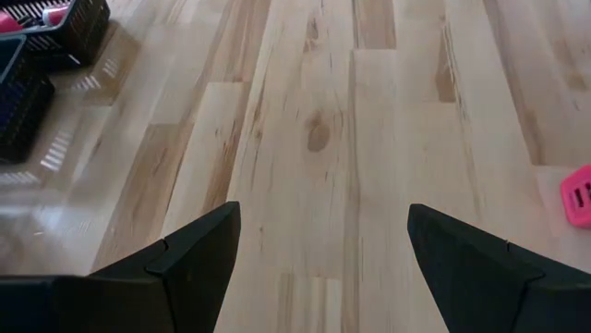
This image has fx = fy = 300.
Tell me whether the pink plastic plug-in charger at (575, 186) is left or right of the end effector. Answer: Relative to the gripper, the pink plastic plug-in charger at (575, 186) is on the right.
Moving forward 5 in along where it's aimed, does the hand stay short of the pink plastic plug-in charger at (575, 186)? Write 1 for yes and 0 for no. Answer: 0
